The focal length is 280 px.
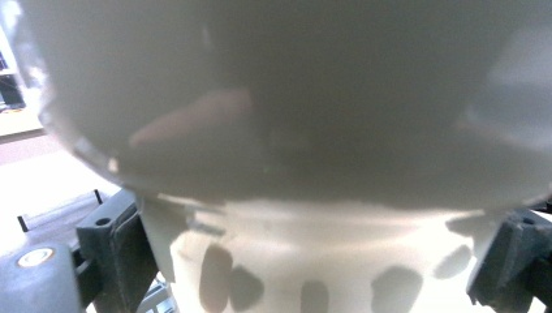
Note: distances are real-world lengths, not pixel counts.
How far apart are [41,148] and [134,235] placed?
59.34 inches

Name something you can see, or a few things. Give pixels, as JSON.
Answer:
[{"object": "tumbler", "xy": [293, 131]}]

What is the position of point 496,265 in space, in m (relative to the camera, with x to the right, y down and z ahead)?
(0.054, 0.026, 0.068)

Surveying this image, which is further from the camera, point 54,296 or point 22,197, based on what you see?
point 22,197

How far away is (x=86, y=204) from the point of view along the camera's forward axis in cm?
195.9

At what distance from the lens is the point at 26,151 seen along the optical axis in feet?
3.884

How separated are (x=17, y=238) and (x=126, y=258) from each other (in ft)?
7.203

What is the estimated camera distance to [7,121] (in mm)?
1098

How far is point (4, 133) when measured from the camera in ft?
3.593

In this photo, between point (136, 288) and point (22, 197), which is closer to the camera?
point (136, 288)

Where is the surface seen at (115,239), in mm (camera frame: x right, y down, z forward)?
(-38, 19, 66)

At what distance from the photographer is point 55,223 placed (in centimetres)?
175.0

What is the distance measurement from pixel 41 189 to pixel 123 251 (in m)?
1.553

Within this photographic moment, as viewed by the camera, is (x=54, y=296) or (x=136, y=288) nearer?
(x=54, y=296)

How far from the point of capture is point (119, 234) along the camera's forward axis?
67 millimetres

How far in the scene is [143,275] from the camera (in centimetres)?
7.7

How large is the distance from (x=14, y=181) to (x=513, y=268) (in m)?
1.600

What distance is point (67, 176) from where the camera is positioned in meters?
1.308
